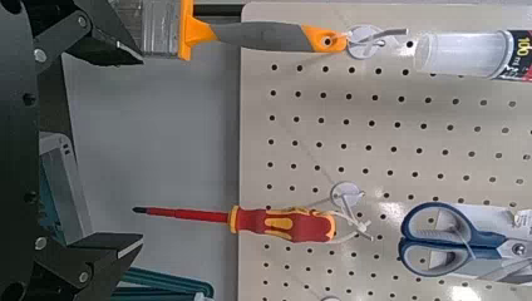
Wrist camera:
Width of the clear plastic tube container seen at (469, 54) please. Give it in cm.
~2.9 cm
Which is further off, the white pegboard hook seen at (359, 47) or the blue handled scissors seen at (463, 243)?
the white pegboard hook
